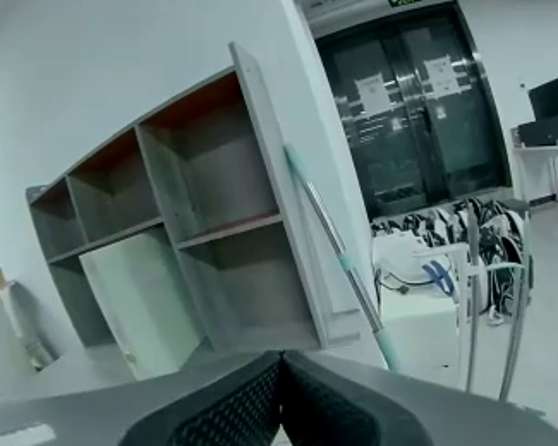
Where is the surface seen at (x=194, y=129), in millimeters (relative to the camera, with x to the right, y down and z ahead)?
(-203, -225, 591)

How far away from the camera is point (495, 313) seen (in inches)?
48.84

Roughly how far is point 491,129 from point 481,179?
642 millimetres

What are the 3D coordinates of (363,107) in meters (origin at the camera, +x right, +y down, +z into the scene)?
(1.021, -1.416, 2.928)

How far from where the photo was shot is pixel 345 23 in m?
2.572

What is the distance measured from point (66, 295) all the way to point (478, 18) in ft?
15.068

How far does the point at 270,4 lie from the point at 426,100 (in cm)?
303.7

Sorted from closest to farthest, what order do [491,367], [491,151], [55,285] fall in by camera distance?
[55,285] < [491,367] < [491,151]

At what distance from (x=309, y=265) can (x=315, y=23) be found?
307.1 cm

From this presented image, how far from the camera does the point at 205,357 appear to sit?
0.571m

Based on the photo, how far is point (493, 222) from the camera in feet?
5.521

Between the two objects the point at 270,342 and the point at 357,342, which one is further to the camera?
the point at 270,342

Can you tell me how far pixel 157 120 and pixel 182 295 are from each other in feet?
1.386

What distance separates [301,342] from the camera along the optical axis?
53.5 centimetres

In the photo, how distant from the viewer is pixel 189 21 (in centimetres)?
54.6

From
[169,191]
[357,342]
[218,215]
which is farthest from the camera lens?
[218,215]

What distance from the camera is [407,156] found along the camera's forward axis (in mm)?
2916

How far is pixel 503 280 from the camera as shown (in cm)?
120.5

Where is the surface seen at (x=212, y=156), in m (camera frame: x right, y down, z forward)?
(-0.159, -0.156, 0.595)

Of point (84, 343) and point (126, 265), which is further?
point (84, 343)

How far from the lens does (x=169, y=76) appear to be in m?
0.592

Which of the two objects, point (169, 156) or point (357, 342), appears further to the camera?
point (169, 156)

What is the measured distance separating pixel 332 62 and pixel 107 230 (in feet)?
10.558
